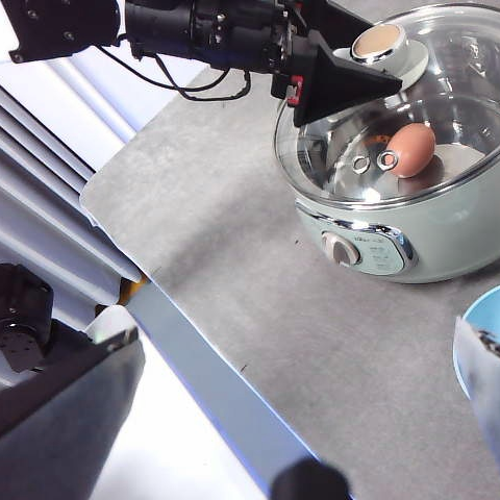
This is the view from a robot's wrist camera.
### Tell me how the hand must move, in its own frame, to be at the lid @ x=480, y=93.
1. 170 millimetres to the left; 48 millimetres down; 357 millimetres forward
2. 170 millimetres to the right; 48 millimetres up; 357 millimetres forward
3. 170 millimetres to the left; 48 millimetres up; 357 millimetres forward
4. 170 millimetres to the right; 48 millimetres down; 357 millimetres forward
2

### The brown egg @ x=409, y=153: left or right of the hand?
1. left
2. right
2

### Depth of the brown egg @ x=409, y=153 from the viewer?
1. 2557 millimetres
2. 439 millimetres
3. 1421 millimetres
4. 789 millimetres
2

